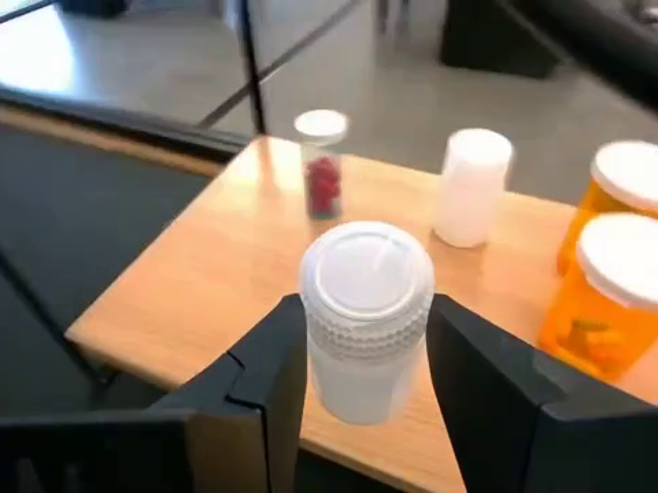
**Question:** Toward the white cap at pixel <646, 262>: must the white bottle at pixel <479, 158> shift left or right in the frame?
Options: left | right
**Answer:** right

**Question:** In this gripper camera view, is the white bottle narrow enough to fit between fingers that open to 2 inches?
Options: No | Yes
**Answer:** Yes

**Question:** Picture-wise, does getting the white cap at pixel <646, 262> to the white bottle require moving it down or up?
Options: down | up
**Answer:** up

